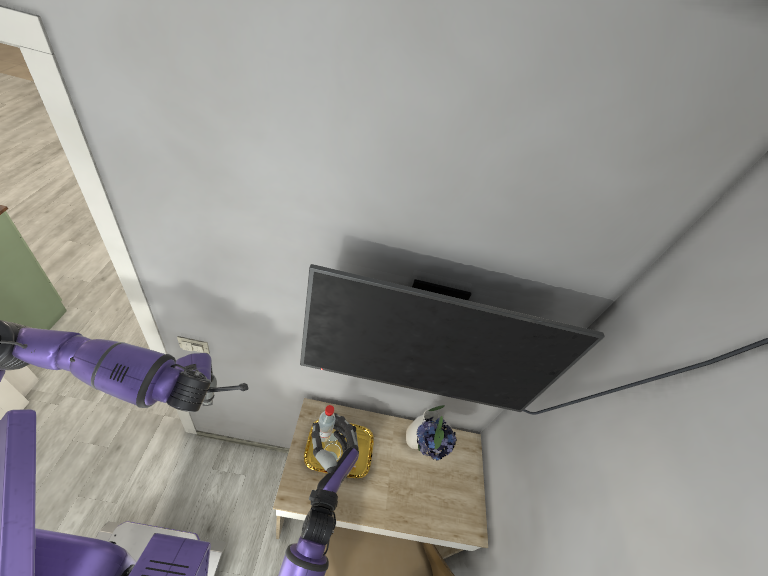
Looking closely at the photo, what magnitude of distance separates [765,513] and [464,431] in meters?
1.213

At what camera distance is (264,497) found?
2089mm

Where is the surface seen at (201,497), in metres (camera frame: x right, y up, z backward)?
(-0.985, -1.131, -2.027)

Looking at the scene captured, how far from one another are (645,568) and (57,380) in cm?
292.5

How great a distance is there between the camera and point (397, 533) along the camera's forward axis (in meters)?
1.490

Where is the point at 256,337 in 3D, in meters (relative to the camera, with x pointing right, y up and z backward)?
(-0.490, -0.190, -1.443)

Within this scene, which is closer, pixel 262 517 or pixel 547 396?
pixel 547 396

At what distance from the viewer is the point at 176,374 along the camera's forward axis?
3.142ft

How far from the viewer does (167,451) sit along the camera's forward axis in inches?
84.20

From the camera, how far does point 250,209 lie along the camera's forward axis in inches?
39.71

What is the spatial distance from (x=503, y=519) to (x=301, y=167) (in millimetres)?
1436

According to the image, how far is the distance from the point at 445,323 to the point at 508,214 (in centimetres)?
31.3

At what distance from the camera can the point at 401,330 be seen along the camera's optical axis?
0.996 meters

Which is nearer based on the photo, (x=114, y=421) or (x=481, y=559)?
(x=481, y=559)

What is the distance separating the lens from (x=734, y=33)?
63.1 cm

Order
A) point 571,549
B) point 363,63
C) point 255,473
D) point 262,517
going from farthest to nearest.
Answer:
point 255,473 → point 262,517 → point 571,549 → point 363,63

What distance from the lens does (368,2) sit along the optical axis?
657 millimetres

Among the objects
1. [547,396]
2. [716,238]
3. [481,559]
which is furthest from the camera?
[481,559]

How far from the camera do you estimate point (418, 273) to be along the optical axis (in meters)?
1.107

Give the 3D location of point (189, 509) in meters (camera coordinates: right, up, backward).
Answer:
(-1.026, -1.168, -1.980)

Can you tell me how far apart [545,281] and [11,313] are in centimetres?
282.4

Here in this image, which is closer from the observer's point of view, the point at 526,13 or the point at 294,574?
the point at 526,13

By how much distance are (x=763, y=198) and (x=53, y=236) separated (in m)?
4.046
